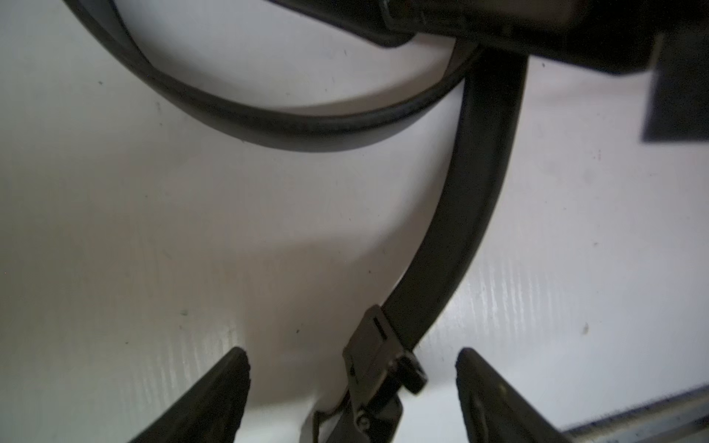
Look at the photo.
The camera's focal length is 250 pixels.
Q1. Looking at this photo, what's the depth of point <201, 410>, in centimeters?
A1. About 6.6 cm from the camera.

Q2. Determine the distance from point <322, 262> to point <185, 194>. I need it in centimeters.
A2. Roughly 6.4 cm.

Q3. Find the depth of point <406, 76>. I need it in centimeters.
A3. 11.6 cm, roughly.

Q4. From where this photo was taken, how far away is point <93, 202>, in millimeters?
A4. 101 mm or so.

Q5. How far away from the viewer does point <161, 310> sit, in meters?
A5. Looks like 0.106 m.

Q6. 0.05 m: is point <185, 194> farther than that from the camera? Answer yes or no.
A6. yes

